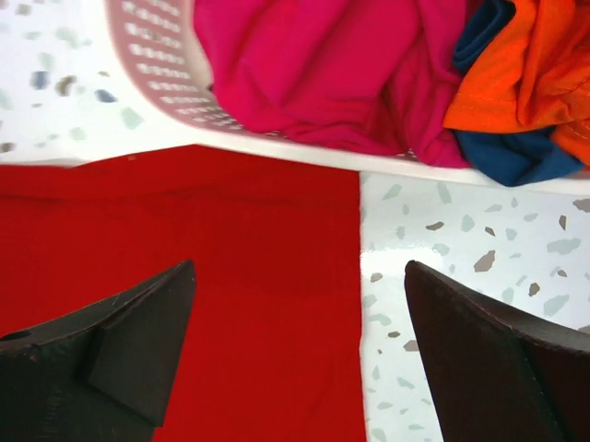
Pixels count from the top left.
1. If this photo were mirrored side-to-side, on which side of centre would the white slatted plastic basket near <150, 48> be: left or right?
Right
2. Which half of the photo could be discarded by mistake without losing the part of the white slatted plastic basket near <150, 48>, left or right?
Right
